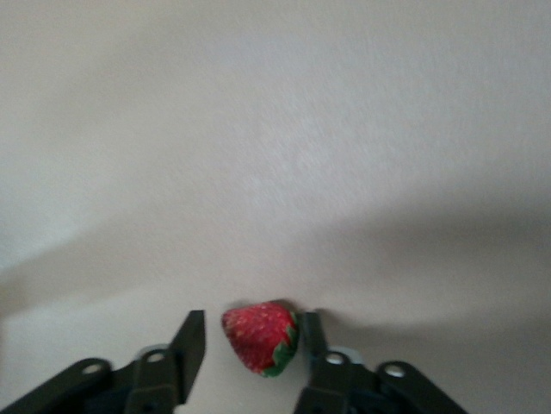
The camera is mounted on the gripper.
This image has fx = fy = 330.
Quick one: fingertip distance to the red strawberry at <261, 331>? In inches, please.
0.7 in, roughly.
